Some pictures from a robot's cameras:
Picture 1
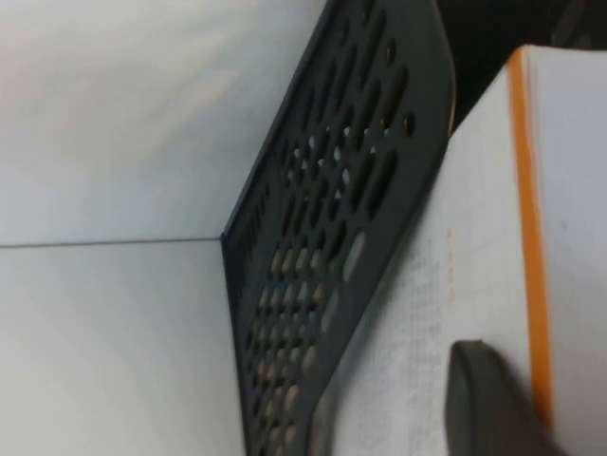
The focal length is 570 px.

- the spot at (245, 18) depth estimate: 22.9 centimeters.
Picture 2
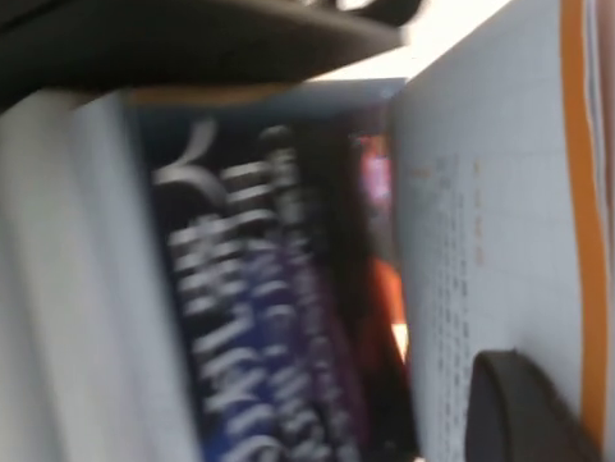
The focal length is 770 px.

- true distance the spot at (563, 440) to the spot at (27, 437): 19.0 centimeters.
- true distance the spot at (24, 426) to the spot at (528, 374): 17.8 centimeters.
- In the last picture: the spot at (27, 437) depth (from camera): 23.4 centimeters.
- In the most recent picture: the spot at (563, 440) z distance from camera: 8.7 centimeters.
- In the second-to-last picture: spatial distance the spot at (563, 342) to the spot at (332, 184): 13.7 centimeters.
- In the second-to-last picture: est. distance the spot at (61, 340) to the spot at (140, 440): 8.9 centimeters.
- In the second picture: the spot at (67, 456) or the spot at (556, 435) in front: The spot at (556, 435).
